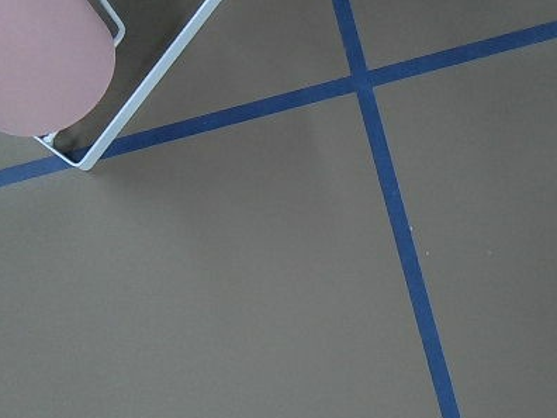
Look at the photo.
How far does the point at (163,168) lie from the point of view of this shot? Measure in cm. Round it. Reply in plain English.
The point at (163,168) lies at roughly 39 centimeters from the camera.

How far does the point at (241,338) lie from the point of view of this shot? Measure in cm. Round it. Reply in plain English.
The depth at the point at (241,338) is 38 centimeters.

In this image, is the point at (433,207) over 64 centimeters away from the camera? (yes/no)
no

the depth at the point at (44,216)? Measure in cm. Round it. Reply in plain English.
The photo places the point at (44,216) at a depth of 40 centimeters.

What's the camera's distance to the point at (90,272)? Measure in cm. Round it. Reply in plain English.
The camera is separated from the point at (90,272) by 39 centimeters.

Distance from the point at (163,168) to the point at (433,207)? Measure in cm. Round it. Reply in plain English.
Measured point to point, the point at (433,207) and the point at (163,168) are 16 centimeters apart.

Quick sanity check: the point at (120,390) more than 28 centimeters out from the camera? (yes/no)
yes

i need the depth for the point at (418,256)
Measure in cm. Round it. Reply in plain English.
From where the picture was taken, the point at (418,256) is about 37 centimeters away.

